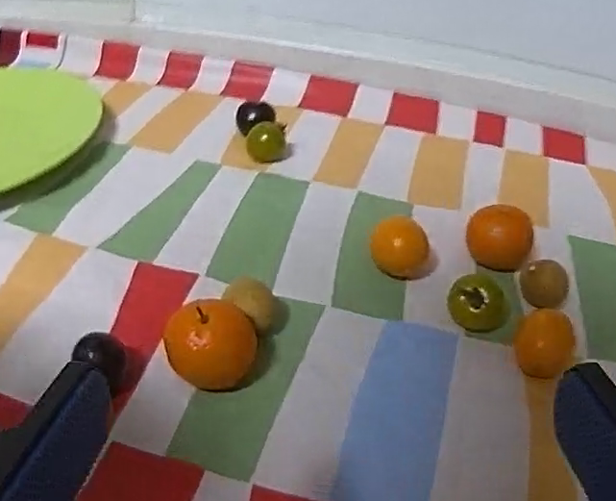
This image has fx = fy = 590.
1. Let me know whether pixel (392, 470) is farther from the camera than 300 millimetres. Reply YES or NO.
NO
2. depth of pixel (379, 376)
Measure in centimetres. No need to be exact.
about 27 centimetres
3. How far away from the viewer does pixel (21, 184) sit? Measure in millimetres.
about 370 millimetres
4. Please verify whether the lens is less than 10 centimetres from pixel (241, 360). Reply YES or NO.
NO
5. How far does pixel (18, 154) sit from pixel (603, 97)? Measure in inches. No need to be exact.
about 19 inches
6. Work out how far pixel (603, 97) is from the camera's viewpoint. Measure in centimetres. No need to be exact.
about 47 centimetres
